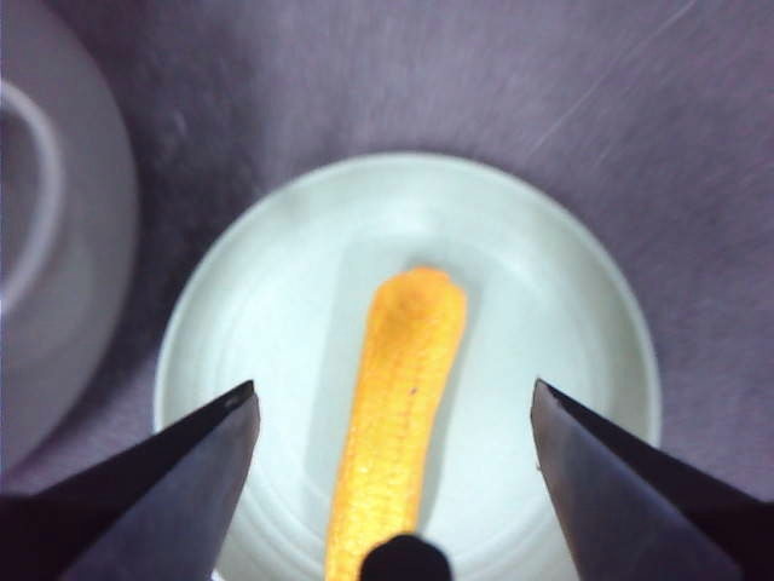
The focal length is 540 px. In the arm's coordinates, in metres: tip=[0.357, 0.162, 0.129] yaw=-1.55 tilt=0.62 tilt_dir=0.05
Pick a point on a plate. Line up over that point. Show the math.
Plate: at (272, 308)
Going straight down, the gripper lands at: (398, 404)
Error right in the image ~ -0.057 m
Error up in the image ~ 0.043 m
Image right, in the arm's axes = (cos(yaw), sin(yaw)) = (cos(-1.55), sin(-1.55)) = (0.021, -1.000)
Image up, in the arm's axes = (-sin(yaw), cos(yaw)) = (1.000, 0.021)
Move = error right * image right + error up * image up = -0.057 * (0.021, -1.000) + 0.043 * (1.000, 0.021) = (0.042, 0.058) m
Target = tip + move = (0.357, 0.162) + (0.042, 0.058) = (0.399, 0.220) m
Length of the move = sqrt(0.042**2 + 0.058**2) = 0.072 m
Already lined up (within 0.02 m)? 0.072 >= 0.02, so no
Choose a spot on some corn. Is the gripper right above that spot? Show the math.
Corn: at (417, 308)
Going straight down, the gripper lands at: (398, 404)
Error right in the image ~ 0.007 m
Error up in the image ~ 0.036 m
Image right, in the arm's axes = (cos(yaw), sin(yaw)) = (cos(-1.55), sin(-1.55)) = (0.021, -1.000)
Image up, in the arm's axes = (-sin(yaw), cos(yaw)) = (1.000, 0.021)
Move = error right * image right + error up * image up = 0.007 * (0.021, -1.000) + 0.036 * (1.000, 0.021) = (0.036, -0.006) m
Target = tip + move = (0.357, 0.162) + (0.036, -0.006) = (0.393, 0.156) m
Length of the move = sqrt(0.036**2 + (-0.006)**2) = 0.036 m
Lined up (within 0.02 m)? 0.036 >= 0.02, so no
